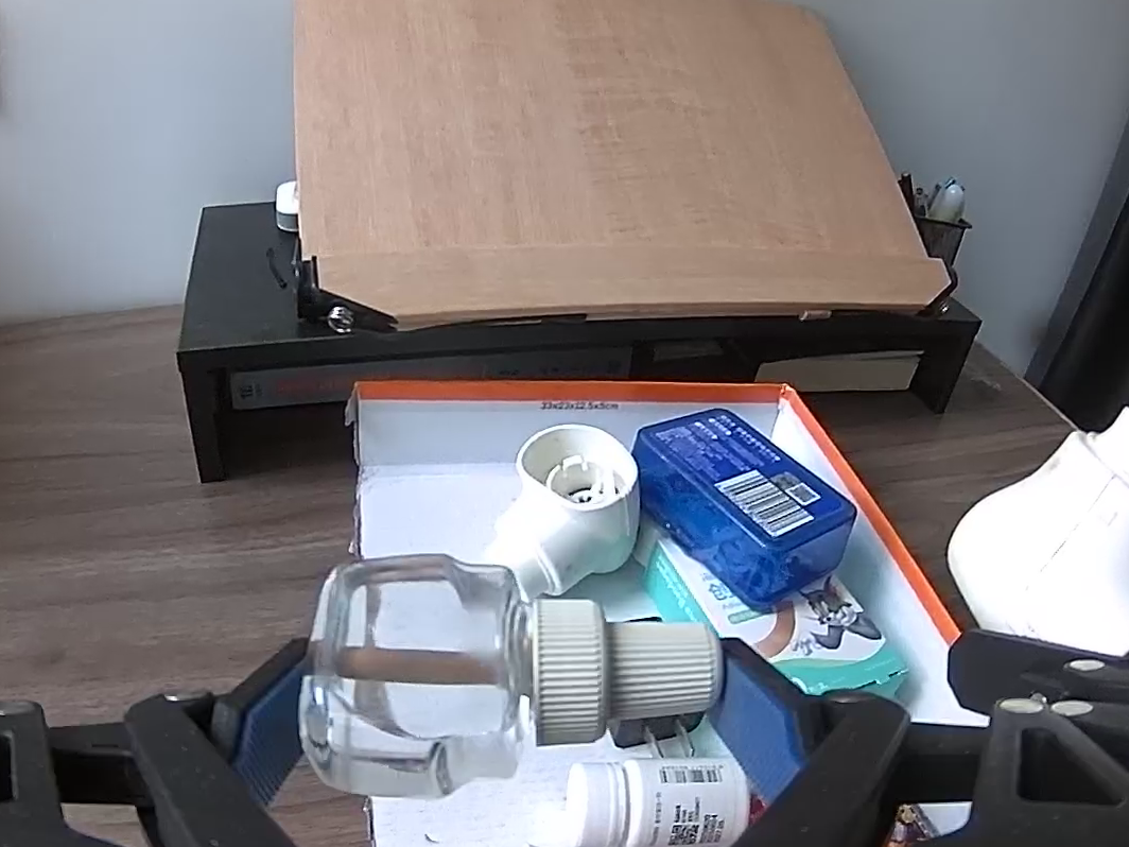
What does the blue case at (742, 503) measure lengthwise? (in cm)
approx. 9.9 cm
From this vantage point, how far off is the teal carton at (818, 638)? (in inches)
approx. 11.5 in
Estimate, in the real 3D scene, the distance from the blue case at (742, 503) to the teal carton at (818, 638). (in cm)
approx. 6.2 cm
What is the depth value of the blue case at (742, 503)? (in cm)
approx. 30.4 cm
